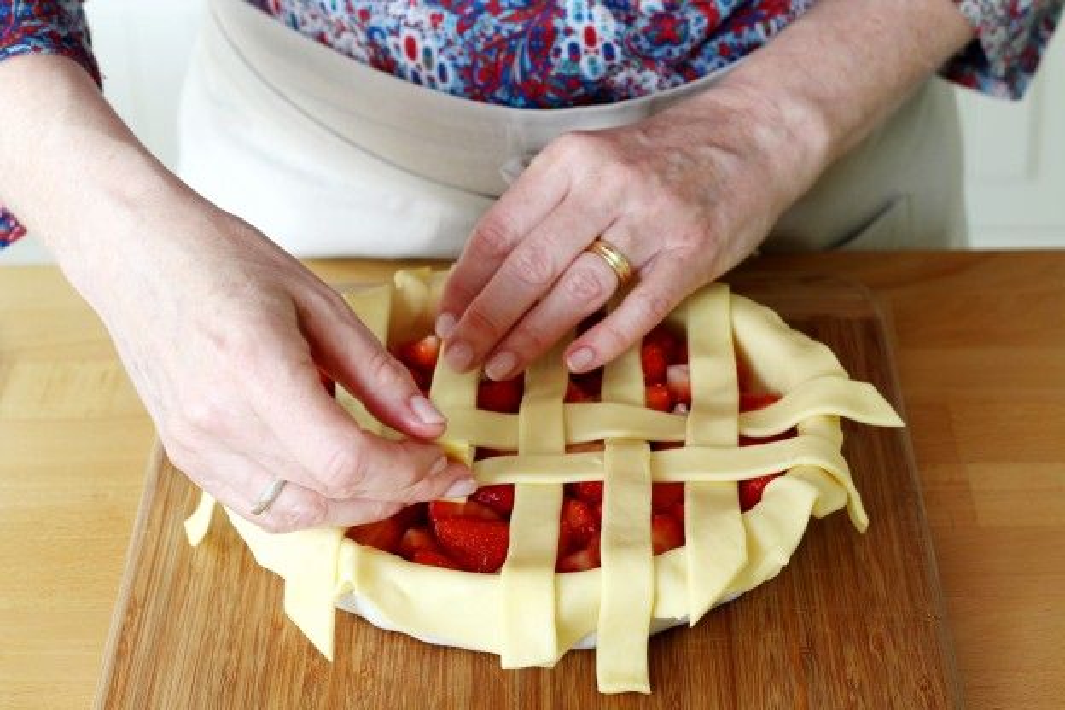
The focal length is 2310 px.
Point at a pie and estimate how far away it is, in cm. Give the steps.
Pixel: (591, 490)
Edge pixels: (192, 541), (888, 408)
Apparent span = sqrt((888 - 192)^2 + (541 - 408)^2) = 709 px
Actual span: about 26.9 cm
Distance = focal length * actual span / apparent span = 2310 * 26.9 / 709 = 87.6 cm
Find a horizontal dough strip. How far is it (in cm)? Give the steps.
Pixel: (676, 425)
Edge pixels: (448, 432), (888, 405)
Apparent span = sqrt((888 - 448)^2 + (432 - 405)^2) = 441 px
Actual span: about 17.3 cm
Distance = focal length * actual span / apparent span = 2310 * 17.3 / 441 = 90.6 cm
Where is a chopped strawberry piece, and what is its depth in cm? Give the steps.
Pixel: (475, 541)
Edge pixels: (436, 528), (506, 552)
Apparent span = sqrt((506 - 436)^2 + (552 - 528)^2) = 74 px
Actual span: about 2.8 cm
Distance = focal length * actual span / apparent span = 2310 * 2.8 / 74 = 87.4 cm
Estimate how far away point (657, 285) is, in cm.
92.7
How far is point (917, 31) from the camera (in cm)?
99.7
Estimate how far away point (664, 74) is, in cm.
100.5
